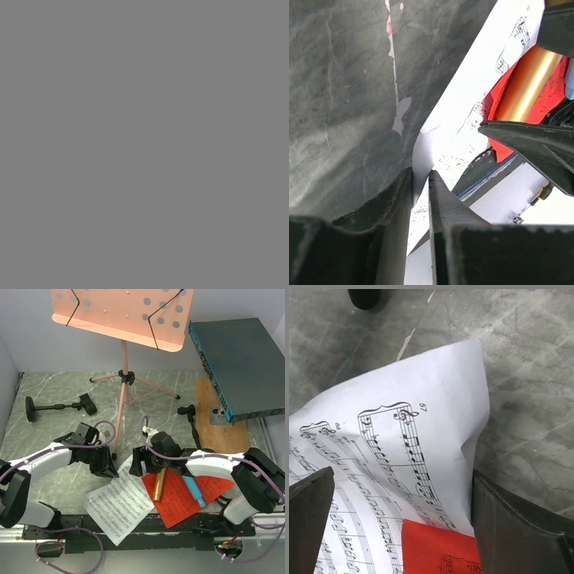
Q1. Is the white page at x=414, y=416 less than 6 centimetres from the gripper's fingertips? (yes/no)
A1. Yes

